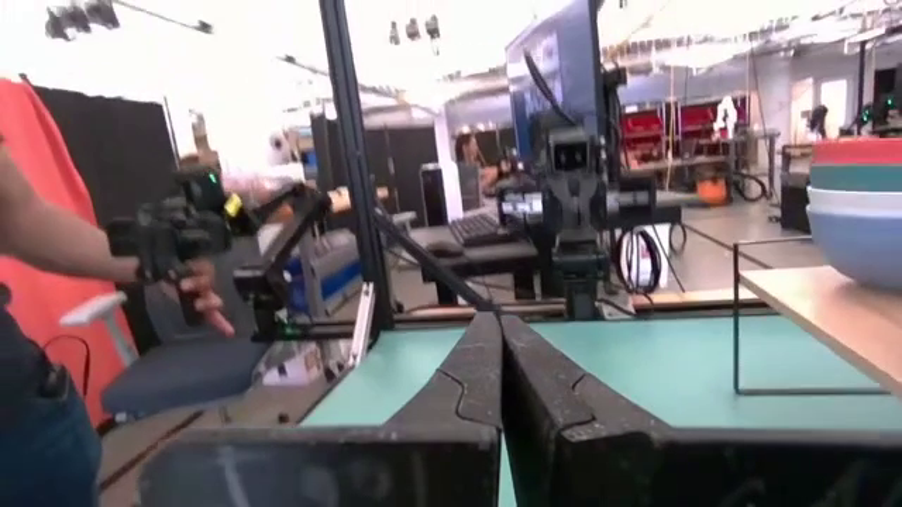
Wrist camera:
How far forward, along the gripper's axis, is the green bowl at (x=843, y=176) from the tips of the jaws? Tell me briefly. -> Estimated 29.3 centimetres.
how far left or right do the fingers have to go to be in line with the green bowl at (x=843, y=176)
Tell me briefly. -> 32.3 centimetres to the right, approximately.
